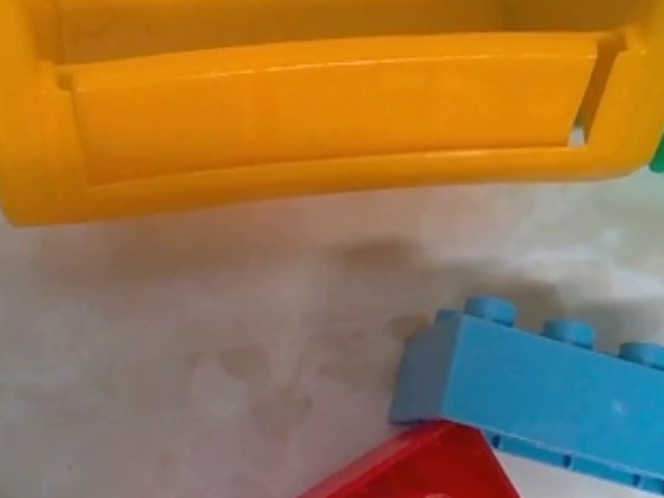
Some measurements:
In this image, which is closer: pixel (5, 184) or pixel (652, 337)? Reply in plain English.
Pixel (5, 184) is in front.

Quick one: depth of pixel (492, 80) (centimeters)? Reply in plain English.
15.1 cm or so.

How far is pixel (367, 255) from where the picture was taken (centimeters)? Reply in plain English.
Approximately 18.4 cm.

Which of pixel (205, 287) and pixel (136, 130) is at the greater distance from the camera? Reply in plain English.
Pixel (205, 287) is the farther one.

